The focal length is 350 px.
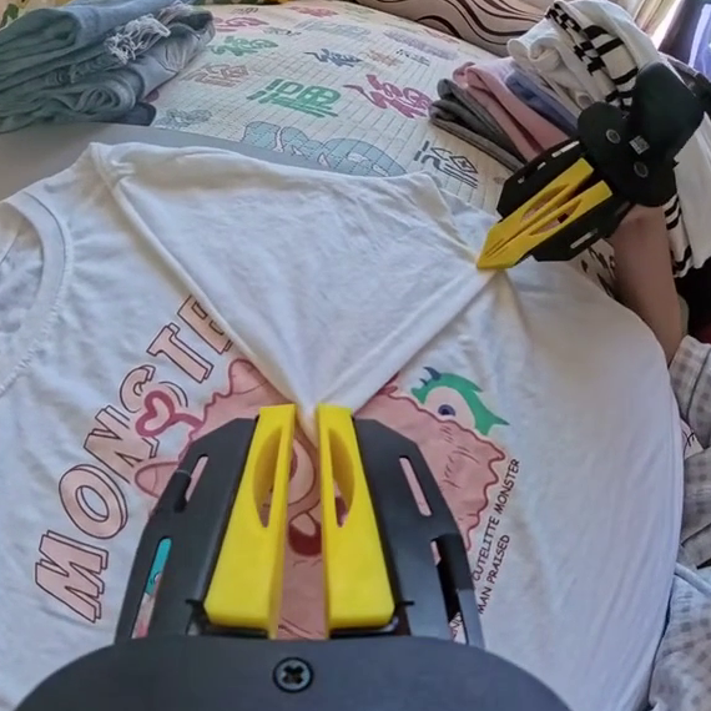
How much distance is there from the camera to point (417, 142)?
1.500ft

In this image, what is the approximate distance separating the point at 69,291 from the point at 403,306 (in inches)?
11.10

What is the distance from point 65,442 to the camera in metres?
0.18

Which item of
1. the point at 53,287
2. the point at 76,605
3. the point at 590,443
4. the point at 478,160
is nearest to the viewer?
the point at 76,605

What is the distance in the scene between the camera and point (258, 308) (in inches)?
10.16

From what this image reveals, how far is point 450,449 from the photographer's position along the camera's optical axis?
0.24m

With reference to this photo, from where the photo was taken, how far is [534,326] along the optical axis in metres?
0.33

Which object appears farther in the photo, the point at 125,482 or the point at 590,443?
the point at 590,443

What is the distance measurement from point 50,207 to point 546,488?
1.745 ft

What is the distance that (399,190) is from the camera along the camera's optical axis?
354 millimetres

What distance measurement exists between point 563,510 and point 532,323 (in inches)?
6.94

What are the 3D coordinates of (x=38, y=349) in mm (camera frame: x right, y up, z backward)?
(-244, 12, -200)

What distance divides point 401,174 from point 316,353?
28.6 cm

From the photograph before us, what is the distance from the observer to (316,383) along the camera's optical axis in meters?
0.24

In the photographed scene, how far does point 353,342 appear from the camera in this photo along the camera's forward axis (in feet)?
0.86

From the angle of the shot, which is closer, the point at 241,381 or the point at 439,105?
the point at 241,381

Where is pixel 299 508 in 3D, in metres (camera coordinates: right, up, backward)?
(-0.033, -0.094, -0.200)

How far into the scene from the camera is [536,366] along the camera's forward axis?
307 mm

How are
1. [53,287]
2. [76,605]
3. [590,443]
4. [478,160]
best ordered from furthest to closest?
[478,160] → [590,443] → [53,287] → [76,605]

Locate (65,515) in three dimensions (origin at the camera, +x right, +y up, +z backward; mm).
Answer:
(-187, -101, -159)

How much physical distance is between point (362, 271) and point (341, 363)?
9.1 centimetres

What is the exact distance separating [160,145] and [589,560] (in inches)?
23.93

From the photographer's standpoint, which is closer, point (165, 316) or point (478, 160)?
point (165, 316)
